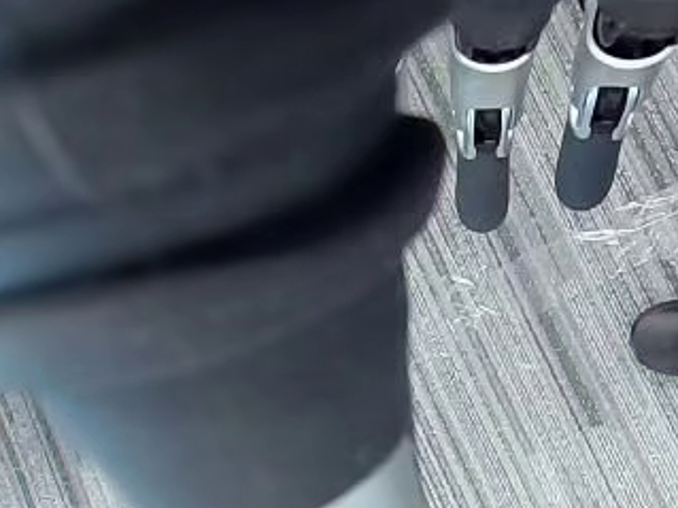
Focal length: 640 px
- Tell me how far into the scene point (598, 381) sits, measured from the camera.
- Estimated at 53.3 centimetres.
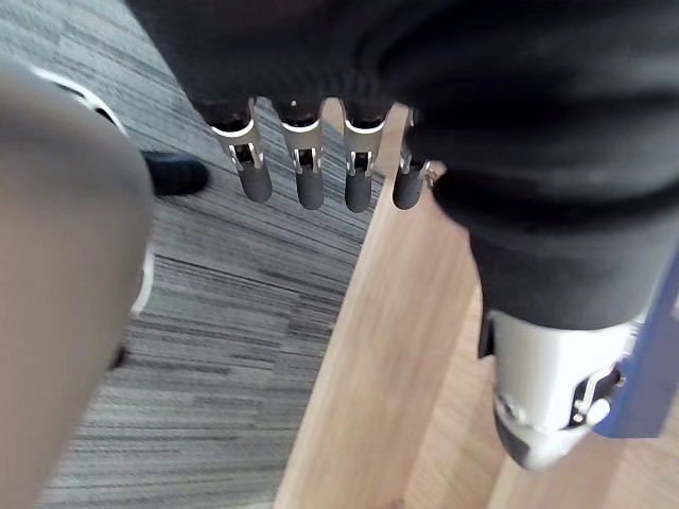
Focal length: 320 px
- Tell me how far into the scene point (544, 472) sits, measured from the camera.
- Estimated at 39.4 centimetres.
